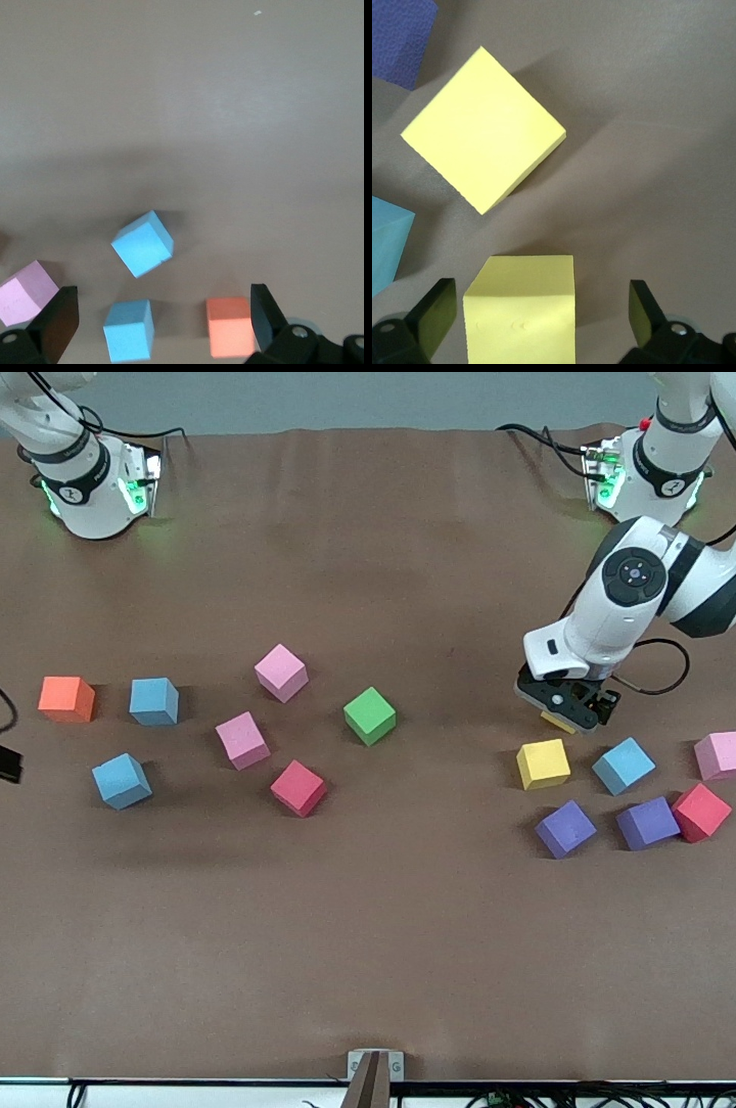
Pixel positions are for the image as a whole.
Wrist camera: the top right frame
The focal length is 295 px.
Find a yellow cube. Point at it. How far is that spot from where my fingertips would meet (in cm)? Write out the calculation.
Where the fingertips would meet: pixel (542, 296), depth ≈ 16.4 cm
Yellow cube: pixel (520, 311), depth ≈ 15.8 cm
Forward = object depth - fingertip depth = 15.8 - 16.4 = -0.6 cm
Right of the fingertips ≈ -1.2 cm
Down from the fingertips ≈ 0.6 cm
Straight-line distance = √(forward² + right² + down²) = √((-0.6)² + (-1.2)² + 0.6²) = 1.5 cm
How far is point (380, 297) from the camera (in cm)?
22.6
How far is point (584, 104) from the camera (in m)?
0.205
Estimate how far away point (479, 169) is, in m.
0.151
